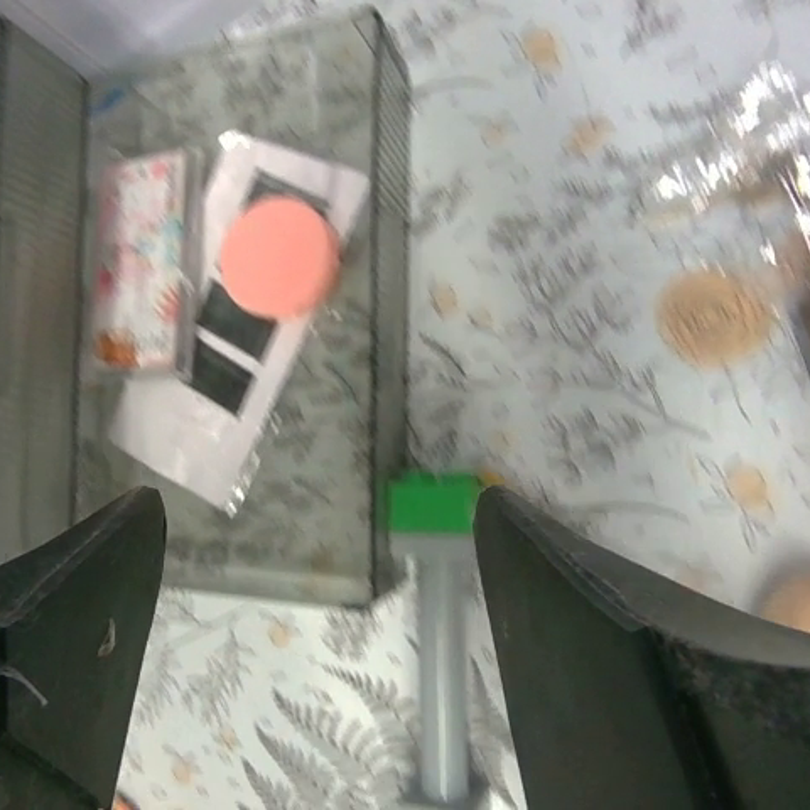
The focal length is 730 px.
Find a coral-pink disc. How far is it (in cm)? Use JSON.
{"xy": [277, 260], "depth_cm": 32.9}
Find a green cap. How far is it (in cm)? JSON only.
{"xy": [432, 498], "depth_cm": 28.5}
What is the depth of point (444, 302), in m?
0.32
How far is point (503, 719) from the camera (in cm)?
29.9
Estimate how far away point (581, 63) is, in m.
0.31
